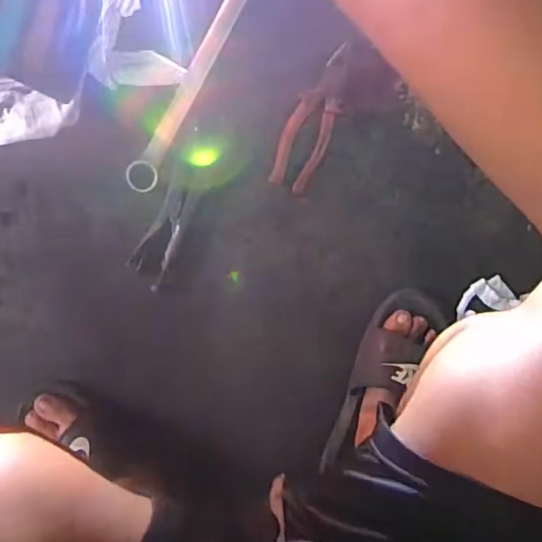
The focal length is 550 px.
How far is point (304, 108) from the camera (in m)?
0.69
